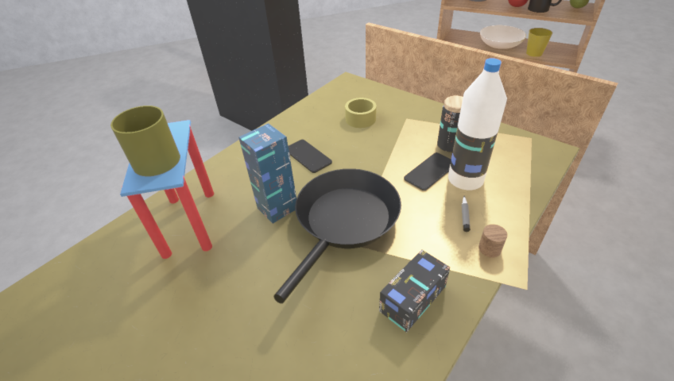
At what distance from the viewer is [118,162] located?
2131 millimetres

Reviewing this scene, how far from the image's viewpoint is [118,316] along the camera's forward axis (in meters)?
0.767

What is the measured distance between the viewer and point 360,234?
882mm

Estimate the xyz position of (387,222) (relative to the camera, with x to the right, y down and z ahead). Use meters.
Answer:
(0.115, 0.073, 0.904)

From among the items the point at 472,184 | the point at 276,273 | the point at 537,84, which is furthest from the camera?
the point at 537,84

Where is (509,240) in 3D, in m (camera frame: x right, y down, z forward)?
(0.371, 0.107, 0.857)

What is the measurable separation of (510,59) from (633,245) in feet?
3.182

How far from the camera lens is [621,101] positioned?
2328 mm

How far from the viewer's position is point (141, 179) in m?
0.740

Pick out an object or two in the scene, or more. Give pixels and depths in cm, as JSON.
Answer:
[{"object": "box", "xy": [269, 171], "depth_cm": 83.2}, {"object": "phone", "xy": [428, 171], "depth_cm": 101.8}, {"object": "pan", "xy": [342, 215], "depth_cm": 92.7}]

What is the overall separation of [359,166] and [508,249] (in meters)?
0.419

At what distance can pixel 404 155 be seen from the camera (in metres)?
1.086

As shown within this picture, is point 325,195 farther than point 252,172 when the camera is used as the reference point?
Yes

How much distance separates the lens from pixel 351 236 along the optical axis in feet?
2.887

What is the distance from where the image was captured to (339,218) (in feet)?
3.018

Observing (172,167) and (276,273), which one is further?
(276,273)

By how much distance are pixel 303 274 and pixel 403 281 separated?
0.186 m

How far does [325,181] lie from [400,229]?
8.69 inches
